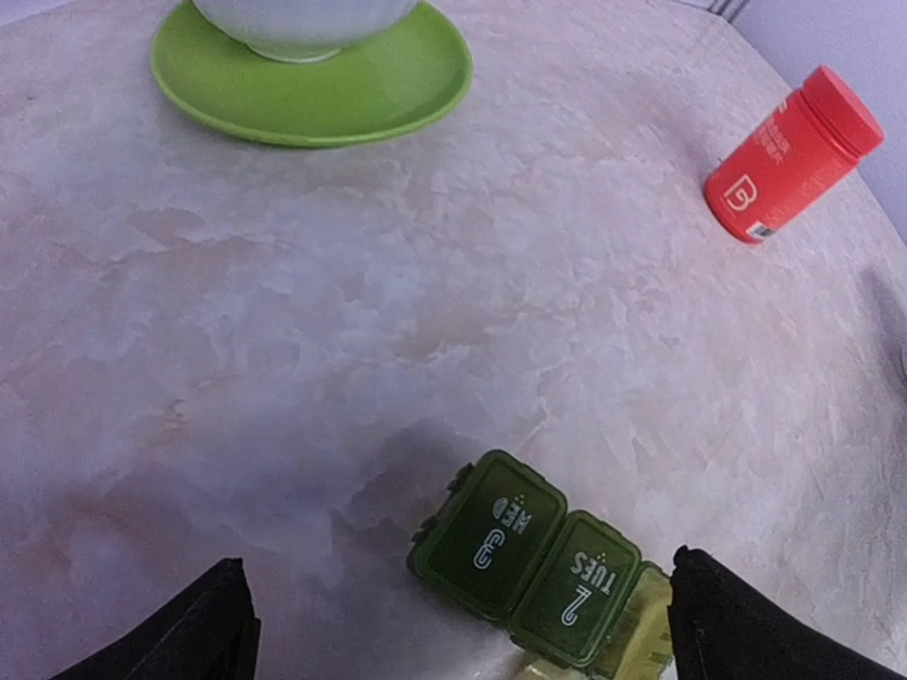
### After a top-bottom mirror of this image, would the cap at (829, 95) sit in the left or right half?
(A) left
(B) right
B

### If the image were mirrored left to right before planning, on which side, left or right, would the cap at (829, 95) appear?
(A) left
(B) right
A

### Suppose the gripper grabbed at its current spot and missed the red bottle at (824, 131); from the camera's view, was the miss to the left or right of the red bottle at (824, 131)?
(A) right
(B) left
B

